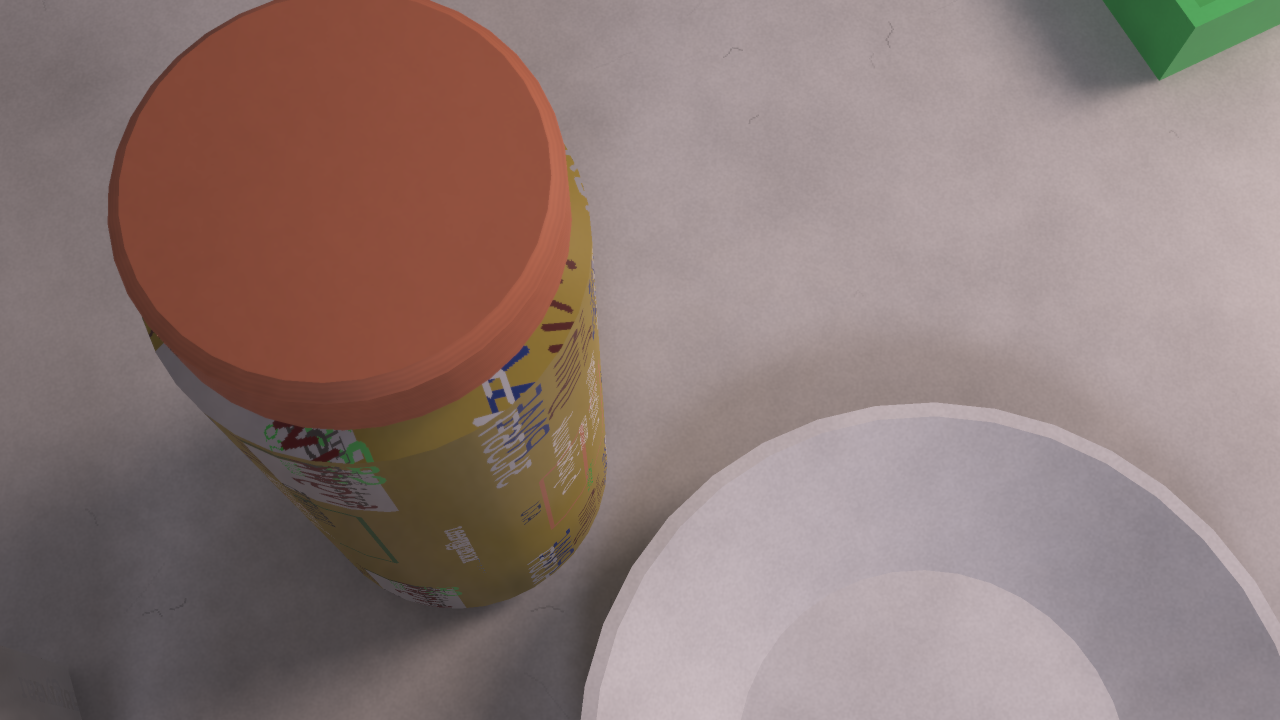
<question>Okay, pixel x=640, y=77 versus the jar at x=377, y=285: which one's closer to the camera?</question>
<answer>Depth-wise, of pixel x=640, y=77 and the jar at x=377, y=285, the nearer is the jar at x=377, y=285.</answer>
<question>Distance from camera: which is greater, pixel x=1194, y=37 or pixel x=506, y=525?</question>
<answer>Seen from the camera, of pixel x=1194, y=37 and pixel x=506, y=525 the further one is pixel x=1194, y=37.</answer>
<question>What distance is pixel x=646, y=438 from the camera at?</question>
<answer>Relative to the camera, pixel x=646, y=438 sits at a depth of 31.3 cm.</answer>
